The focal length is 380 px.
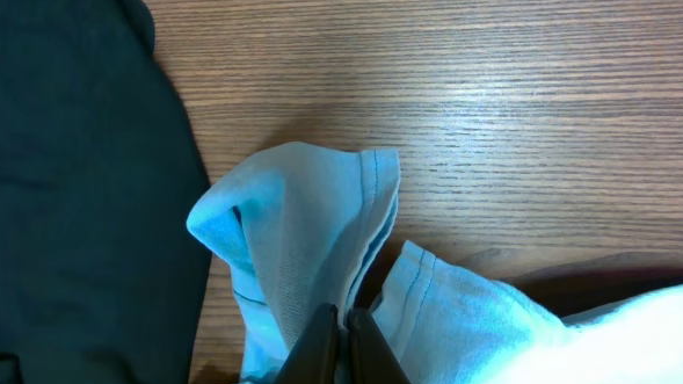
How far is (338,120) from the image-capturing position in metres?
0.235

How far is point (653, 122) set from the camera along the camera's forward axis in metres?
0.217

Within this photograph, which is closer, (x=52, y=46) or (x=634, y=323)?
(x=634, y=323)

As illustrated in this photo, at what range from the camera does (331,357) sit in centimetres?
6.9

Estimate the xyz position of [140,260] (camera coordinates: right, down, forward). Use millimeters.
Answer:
(-135, 46, 254)

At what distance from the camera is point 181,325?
0.260 metres

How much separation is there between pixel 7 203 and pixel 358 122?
0.243m

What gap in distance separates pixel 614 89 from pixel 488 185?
0.090 meters

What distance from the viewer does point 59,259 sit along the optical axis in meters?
0.258

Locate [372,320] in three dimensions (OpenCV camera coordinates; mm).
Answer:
(7, 28, 81)

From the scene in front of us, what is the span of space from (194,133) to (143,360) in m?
0.163

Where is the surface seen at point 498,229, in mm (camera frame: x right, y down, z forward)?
(98, 23, 234)

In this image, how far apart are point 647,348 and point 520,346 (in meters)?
0.087

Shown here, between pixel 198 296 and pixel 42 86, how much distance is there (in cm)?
16.8

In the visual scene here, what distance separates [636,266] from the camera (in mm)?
228

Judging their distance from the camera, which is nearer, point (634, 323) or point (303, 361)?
point (303, 361)

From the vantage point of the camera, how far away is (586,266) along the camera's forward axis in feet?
0.760

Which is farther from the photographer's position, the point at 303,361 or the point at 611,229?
the point at 611,229

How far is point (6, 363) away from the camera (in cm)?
26.2

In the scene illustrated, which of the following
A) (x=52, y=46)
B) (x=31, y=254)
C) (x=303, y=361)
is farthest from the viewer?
(x=31, y=254)

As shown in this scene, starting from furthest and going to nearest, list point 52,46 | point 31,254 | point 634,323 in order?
1. point 31,254
2. point 52,46
3. point 634,323

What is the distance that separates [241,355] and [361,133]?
0.174m

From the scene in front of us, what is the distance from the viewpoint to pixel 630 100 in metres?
0.216
